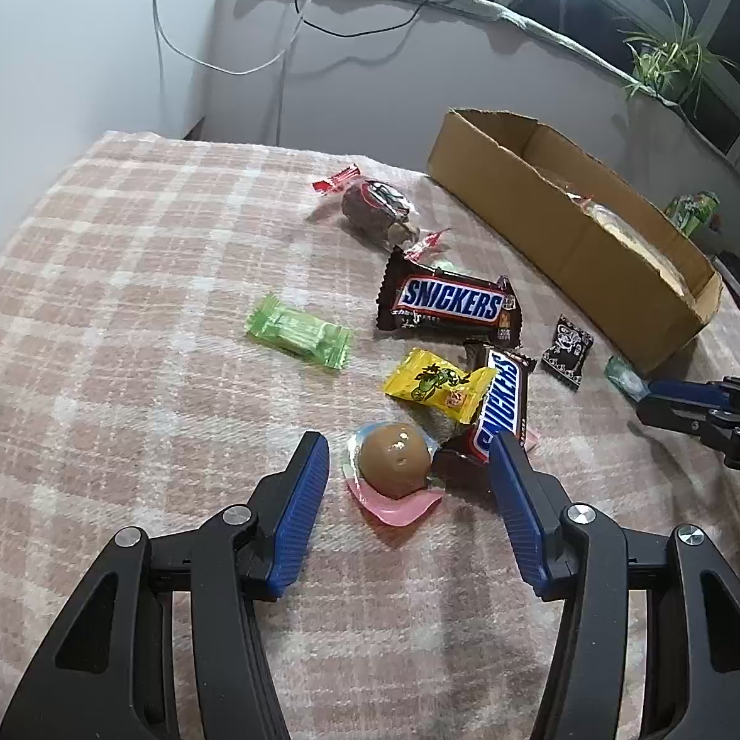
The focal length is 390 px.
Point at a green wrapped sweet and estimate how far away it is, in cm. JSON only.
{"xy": [299, 332], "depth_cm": 16.9}
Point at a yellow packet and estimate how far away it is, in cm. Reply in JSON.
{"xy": [439, 385], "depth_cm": 15.8}
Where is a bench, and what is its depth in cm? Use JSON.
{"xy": [102, 313], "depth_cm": 14.0}
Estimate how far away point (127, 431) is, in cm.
11.5
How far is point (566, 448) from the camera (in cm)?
17.8
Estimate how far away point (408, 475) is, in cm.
13.2
